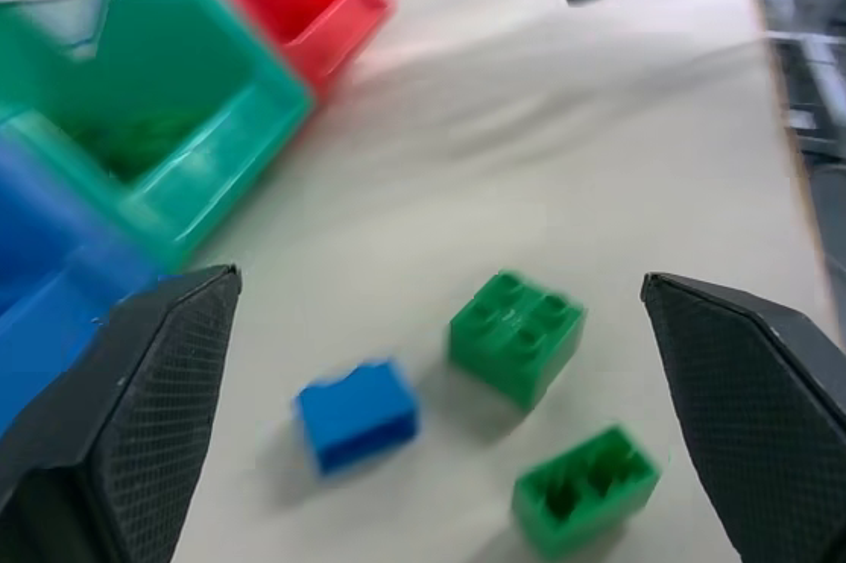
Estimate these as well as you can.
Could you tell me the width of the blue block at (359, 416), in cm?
About 3.1 centimeters.

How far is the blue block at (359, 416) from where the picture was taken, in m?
About 0.165 meters.

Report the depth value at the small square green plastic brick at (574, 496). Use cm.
About 14.0 centimeters.

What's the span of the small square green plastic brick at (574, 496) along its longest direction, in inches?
About 1.4 inches.

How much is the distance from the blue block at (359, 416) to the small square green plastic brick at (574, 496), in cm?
About 5.9 centimeters.

